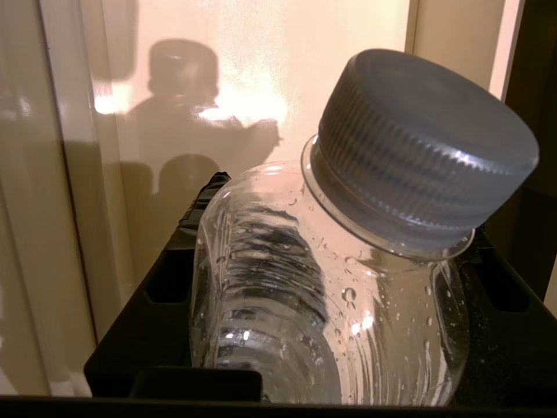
In this image, is the point at 378,35 over 46 cm away from the camera? Format: JSON
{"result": false}
In this image, is the point at 436,50 over 10 cm away from the camera? Format: JSON
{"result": true}
In this image, is the point at 488,60 over 9 cm away from the camera? Format: JSON
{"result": true}
In this image, is the point at 480,61 over 10 cm away from the camera? Format: JSON
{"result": true}
